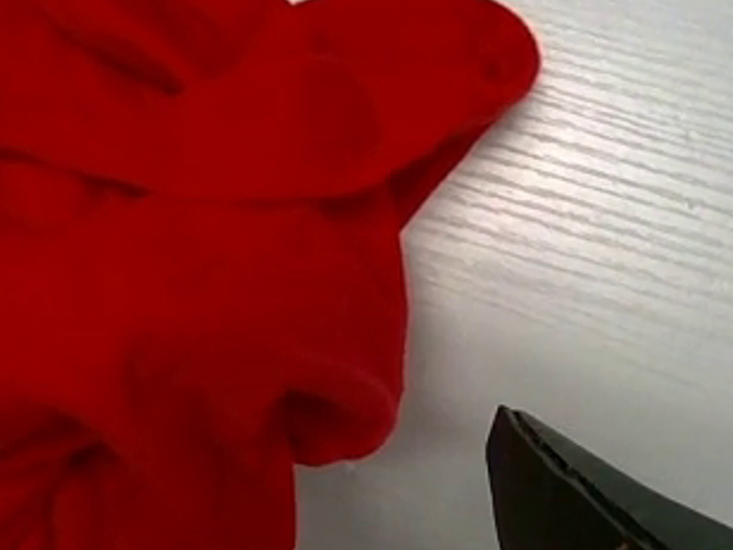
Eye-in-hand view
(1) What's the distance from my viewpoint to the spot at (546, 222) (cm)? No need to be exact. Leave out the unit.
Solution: 25
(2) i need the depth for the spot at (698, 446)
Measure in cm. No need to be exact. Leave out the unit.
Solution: 24
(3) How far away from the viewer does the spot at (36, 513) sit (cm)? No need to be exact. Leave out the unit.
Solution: 25
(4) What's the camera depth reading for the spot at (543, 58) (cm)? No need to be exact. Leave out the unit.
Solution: 25
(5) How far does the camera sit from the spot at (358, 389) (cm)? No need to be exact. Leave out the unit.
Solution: 19
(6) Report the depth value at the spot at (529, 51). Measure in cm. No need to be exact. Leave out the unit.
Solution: 24
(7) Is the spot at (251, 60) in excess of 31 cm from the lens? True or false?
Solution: false
